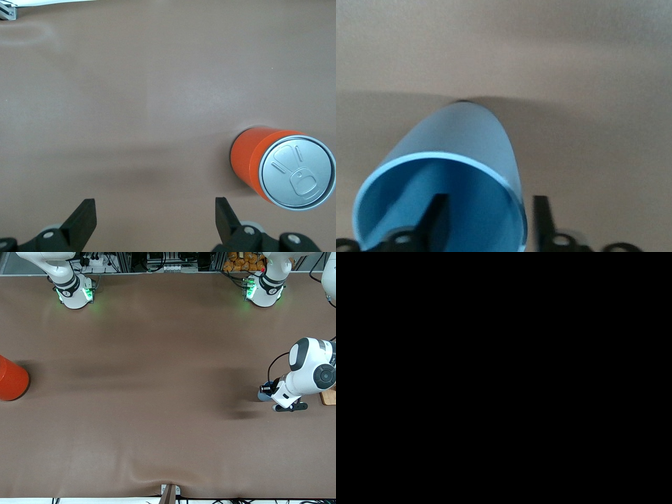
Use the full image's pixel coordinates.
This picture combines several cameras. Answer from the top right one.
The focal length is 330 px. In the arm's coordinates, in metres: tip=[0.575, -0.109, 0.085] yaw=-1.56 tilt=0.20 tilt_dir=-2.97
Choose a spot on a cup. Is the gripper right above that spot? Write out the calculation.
Cup: pixel (470, 146)
Going straight down, the gripper lands at: (493, 149)
Error right in the picture: about -0.007 m
Error up in the picture: about 0.046 m
Picture right, in the arm's axes = (cos(yaw), sin(yaw)) = (cos(-1.56), sin(-1.56)) = (0.011, -1.000)
Picture up, in the arm's axes = (-sin(yaw), cos(yaw)) = (1.000, 0.011)
Move = error right * picture right + error up * picture up = -0.007 * (0.011, -1.000) + 0.046 * (1.000, 0.011) = (0.046, 0.008) m
Target = tip + move = (0.575, -0.109) + (0.046, 0.008) = (0.621, -0.101) m
Length of the move = sqrt(0.046^2 + 0.008^2) = 0.047 m
Lined up (within 0.02 m)? 0.047 >= 0.02, so no
